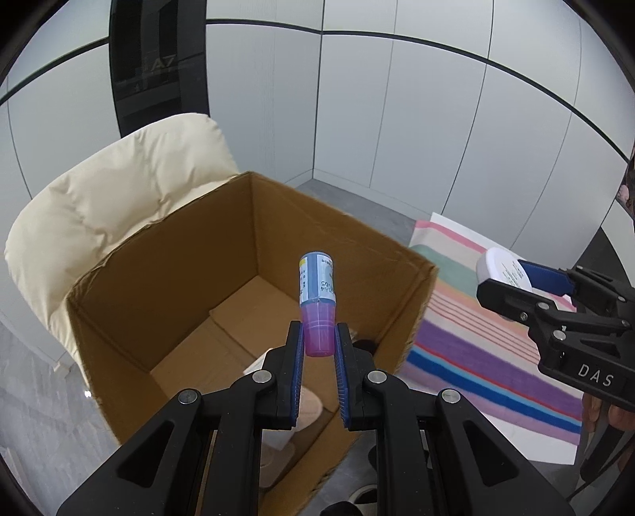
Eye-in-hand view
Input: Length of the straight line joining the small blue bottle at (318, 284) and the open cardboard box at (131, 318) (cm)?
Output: 26.9 cm
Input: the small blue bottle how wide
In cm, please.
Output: 1.9 cm
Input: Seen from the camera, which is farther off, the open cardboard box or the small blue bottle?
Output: the open cardboard box
